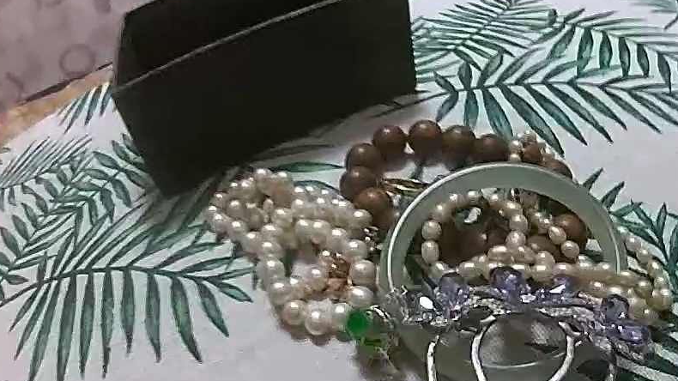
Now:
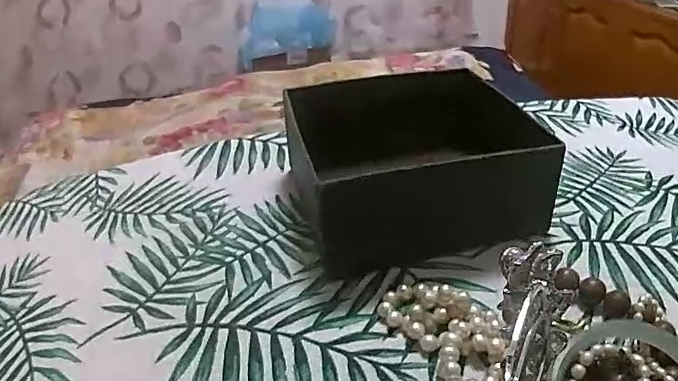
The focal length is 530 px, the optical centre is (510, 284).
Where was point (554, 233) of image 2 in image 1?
[425, 89]
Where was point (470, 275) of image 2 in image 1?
[317, 154]
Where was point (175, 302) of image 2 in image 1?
[31, 263]
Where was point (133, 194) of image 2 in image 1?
[12, 168]
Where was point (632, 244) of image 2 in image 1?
[523, 84]
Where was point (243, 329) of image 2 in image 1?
[82, 274]
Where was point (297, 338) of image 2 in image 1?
[127, 269]
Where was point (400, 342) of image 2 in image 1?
[227, 249]
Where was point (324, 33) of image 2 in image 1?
out of view
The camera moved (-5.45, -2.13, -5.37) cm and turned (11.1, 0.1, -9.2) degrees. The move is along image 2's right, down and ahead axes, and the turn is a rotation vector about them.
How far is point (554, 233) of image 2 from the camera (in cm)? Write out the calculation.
In image 1: (425, 89)
Lens distortion: too large to triangulate
Depth: about 30.3 cm
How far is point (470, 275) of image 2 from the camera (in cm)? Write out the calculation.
In image 1: (317, 154)
Lens distortion: too large to triangulate
Depth: about 26.7 cm
